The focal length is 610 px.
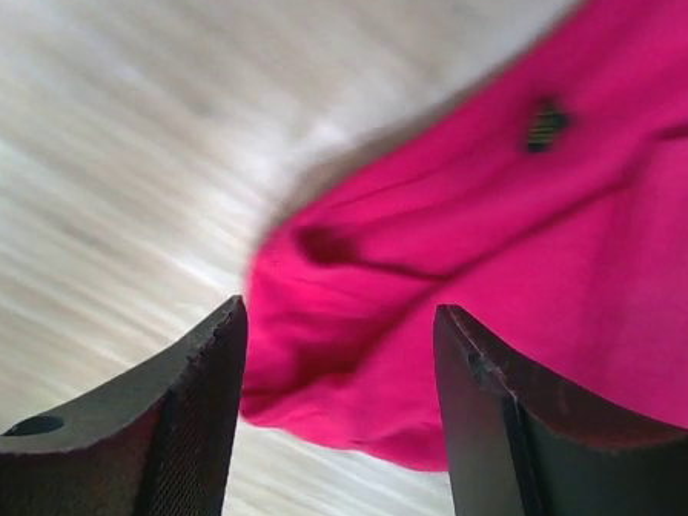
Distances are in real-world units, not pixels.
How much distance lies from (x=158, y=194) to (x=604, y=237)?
143 mm

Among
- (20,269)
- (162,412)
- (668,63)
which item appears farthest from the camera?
(20,269)

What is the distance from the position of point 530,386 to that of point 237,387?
70 mm

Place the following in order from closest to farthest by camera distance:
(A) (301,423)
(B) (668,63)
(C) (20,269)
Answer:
1. (B) (668,63)
2. (C) (20,269)
3. (A) (301,423)

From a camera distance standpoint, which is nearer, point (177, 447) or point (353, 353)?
point (177, 447)

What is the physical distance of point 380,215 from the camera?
7.49 inches

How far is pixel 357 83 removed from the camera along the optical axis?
16.7 cm

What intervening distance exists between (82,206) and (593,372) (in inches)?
7.62

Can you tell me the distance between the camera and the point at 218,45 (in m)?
0.162

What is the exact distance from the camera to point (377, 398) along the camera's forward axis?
229mm

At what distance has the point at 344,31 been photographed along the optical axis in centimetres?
15.8

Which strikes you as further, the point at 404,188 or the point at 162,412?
the point at 404,188

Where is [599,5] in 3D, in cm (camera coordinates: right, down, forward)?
(6.4, -6.4, 14.8)

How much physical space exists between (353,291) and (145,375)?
0.374 ft

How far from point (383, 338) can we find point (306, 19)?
0.373 feet

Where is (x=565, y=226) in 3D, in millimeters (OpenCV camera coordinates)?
(69, -10, 187)

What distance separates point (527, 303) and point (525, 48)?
8.8cm

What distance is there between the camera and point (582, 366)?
227mm

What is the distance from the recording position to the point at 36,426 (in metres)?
0.079

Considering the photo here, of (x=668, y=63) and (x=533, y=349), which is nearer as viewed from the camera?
(x=668, y=63)

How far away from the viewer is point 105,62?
0.548 feet

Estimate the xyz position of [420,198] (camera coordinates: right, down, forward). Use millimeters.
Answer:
(23, -18, 184)

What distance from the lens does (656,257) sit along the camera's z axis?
0.634ft
